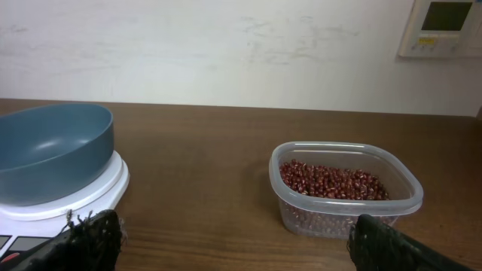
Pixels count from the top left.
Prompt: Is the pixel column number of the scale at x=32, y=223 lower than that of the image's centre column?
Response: yes

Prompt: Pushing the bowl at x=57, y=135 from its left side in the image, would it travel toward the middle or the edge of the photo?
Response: the middle

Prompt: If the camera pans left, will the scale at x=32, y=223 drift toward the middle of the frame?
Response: yes

